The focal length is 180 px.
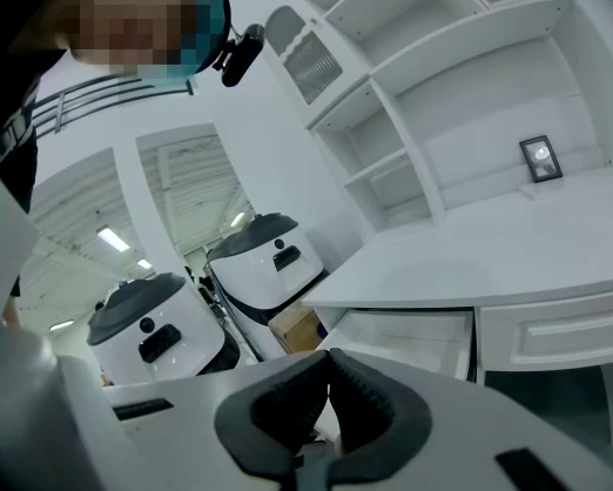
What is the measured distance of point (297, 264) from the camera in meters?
0.942

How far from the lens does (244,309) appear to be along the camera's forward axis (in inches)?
33.32

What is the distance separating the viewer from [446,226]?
17.22 inches

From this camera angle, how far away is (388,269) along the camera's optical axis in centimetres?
38.9

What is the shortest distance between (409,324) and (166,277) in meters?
0.904

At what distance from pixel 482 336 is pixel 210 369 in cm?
85.8

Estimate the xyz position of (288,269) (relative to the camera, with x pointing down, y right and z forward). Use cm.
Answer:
(12.2, -9.4, 90.0)

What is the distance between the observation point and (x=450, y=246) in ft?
1.069

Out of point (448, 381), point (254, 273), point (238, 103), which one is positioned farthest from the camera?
point (238, 103)

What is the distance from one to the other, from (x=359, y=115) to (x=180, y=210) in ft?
14.141

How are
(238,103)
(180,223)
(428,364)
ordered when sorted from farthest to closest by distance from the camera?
(180,223), (238,103), (428,364)

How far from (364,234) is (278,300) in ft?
1.610

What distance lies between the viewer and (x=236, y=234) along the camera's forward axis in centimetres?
85.8

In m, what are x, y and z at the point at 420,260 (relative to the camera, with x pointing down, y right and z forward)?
(0.030, 0.252, 0.344)

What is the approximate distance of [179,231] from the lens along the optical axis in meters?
4.094

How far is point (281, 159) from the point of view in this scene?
1.219 m

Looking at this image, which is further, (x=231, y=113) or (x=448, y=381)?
(x=231, y=113)

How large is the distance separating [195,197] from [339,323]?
4.188 metres

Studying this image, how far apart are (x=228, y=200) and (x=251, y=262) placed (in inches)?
172.60

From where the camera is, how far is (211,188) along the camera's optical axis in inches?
142.75

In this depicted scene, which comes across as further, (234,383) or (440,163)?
(440,163)

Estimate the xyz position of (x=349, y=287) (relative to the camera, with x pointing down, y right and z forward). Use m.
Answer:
(0.101, 0.103, 0.411)

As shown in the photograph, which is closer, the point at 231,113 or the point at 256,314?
the point at 256,314
